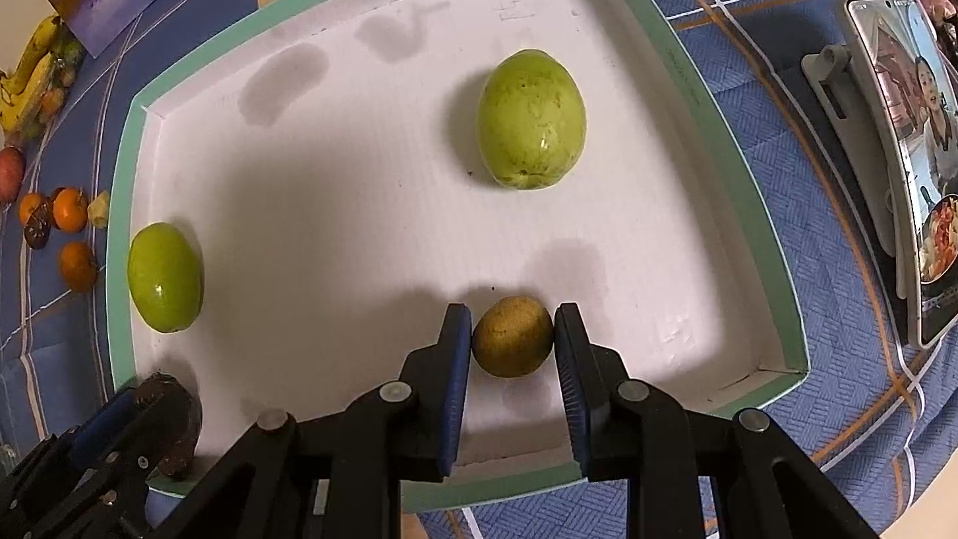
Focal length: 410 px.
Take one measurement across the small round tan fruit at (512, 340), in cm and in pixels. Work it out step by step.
Real size ≈ 2.6 cm
Edge pixels: (512, 295), (512, 378)
Size in pixels = 378 - 295 = 83 px
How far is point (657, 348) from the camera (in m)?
0.130
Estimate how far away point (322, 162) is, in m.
0.166
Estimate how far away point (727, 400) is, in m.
0.114
